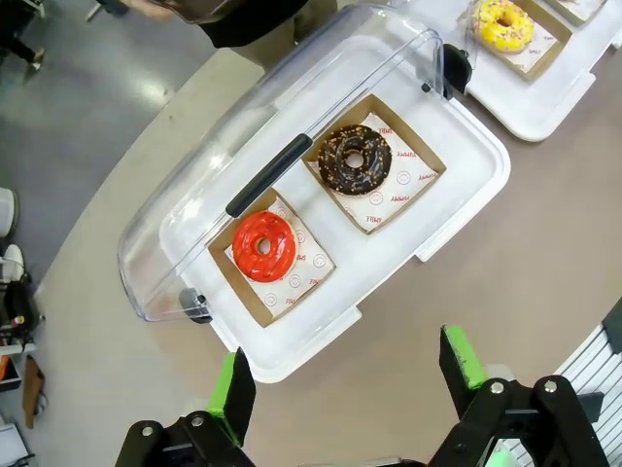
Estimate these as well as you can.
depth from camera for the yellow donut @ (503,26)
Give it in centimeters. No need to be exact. The camera is 40 cm from the yellow donut @ (503,26).
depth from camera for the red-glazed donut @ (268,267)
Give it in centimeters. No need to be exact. The camera is 46 cm from the red-glazed donut @ (268,267).
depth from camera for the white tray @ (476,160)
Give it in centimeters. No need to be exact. The camera is 41 cm from the white tray @ (476,160).
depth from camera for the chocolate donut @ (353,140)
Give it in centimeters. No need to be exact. The camera is 44 cm from the chocolate donut @ (353,140).
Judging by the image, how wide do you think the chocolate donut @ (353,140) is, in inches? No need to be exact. That'd be about 4 in.
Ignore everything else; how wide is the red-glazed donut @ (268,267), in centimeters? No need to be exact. Best guess: 9 cm.
